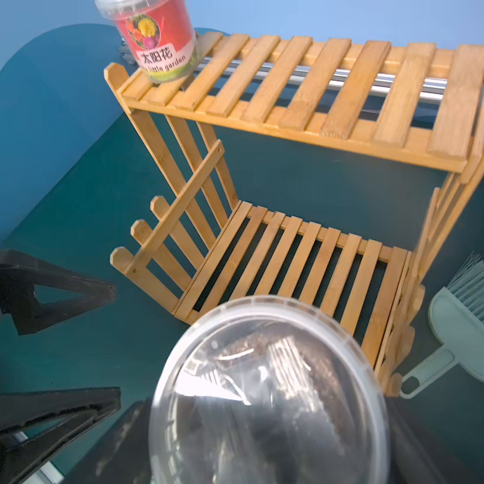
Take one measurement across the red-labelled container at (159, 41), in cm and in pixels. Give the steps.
Real span: about 5.6 cm
Edges: (126, 43), (190, 21)
Span in pixels = sqrt((190 - 126)^2 + (43 - 21)^2) = 68 px
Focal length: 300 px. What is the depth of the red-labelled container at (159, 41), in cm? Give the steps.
Depth = focal length * real span / span in pixels = 300 * 5.6 / 68 = 24.7 cm
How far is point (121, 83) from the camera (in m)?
0.271
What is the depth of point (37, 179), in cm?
68.4
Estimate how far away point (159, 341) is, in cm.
44.7
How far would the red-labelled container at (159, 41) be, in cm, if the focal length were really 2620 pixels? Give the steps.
Depth = focal length * real span / span in pixels = 2620 * 5.6 / 68 = 215.8 cm
